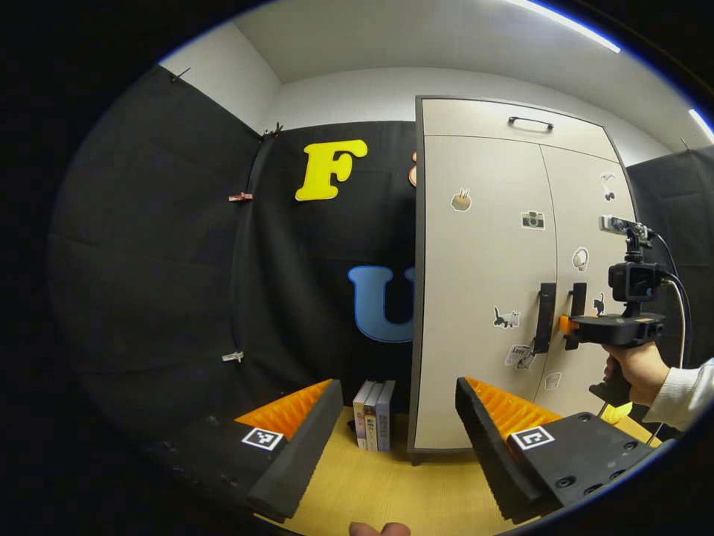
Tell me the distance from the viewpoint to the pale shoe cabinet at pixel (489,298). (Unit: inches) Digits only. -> 14.7
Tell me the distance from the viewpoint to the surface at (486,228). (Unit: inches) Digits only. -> 14.8
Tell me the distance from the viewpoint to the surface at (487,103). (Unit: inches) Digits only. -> 14.8
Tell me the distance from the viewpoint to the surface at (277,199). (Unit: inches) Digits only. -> 34.5
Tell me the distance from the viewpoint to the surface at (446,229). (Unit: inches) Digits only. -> 15.7
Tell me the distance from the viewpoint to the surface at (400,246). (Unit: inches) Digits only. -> 33.3
